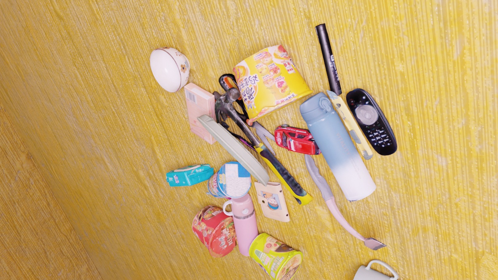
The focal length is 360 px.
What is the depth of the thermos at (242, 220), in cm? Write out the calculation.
Edge pixels: (230, 199), (249, 255)
Actual size across the line of sight ≈ 17.1 cm
Apparent size = sqrt((249 - 230)^2 + (255 - 199)^2) = 59 px
Distance = focal length * actual size / apparent size = 360 * 17.1 / 59 = 104.3 cm
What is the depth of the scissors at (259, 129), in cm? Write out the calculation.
Edge pixels: (223, 74), (275, 155)
Actual size across the line of sight ≈ 22.8 cm
Apparent size = sqrt((275 - 223)^2 + (155 - 74)^2) = 96 px
Distance = focal length * actual size / apparent size = 360 * 22.8 / 96 = 85.5 cm
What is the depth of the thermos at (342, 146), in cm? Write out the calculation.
Edge pixels: (310, 97), (365, 197)
Actual size across the line of sight ≈ 22.4 cm
Apparent size = sqrt((365 - 310)^2 + (197 - 97)^2) = 114 px
Distance = focal length * actual size / apparent size = 360 * 22.4 / 114 = 70.7 cm
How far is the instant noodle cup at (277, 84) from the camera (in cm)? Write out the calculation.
Edge pixels: (248, 123), (313, 91)
Actual size across the line of sight ≈ 13.9 cm
Apparent size = sqrt((313 - 248)^2 + (123 - 91)^2) = 72 px
Distance = focal length * actual size / apparent size = 360 * 13.9 / 72 = 69.5 cm
